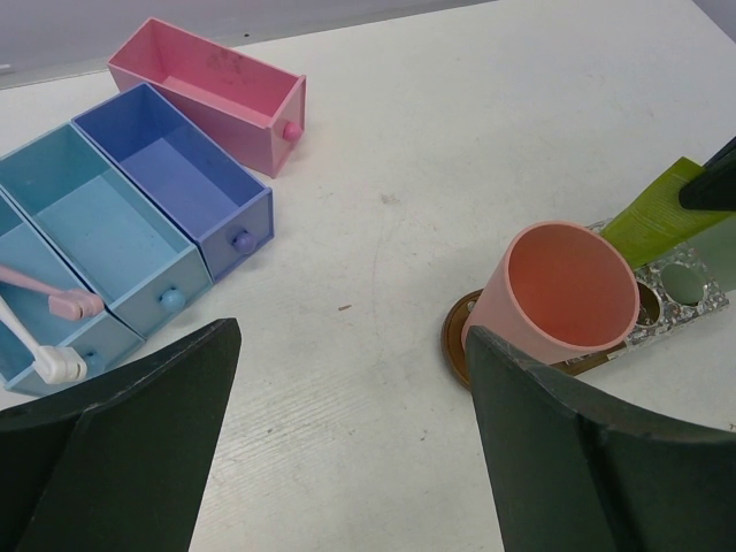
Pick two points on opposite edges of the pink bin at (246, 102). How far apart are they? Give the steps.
Actual span ~ 18.4 cm
Edge pixels: (123, 44), (302, 134)
Span in pixels = sqrt((302 - 123)**2 + (134 - 44)**2) = 200 px
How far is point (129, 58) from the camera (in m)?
0.429
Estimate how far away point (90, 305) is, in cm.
29.9
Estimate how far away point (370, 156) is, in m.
0.491
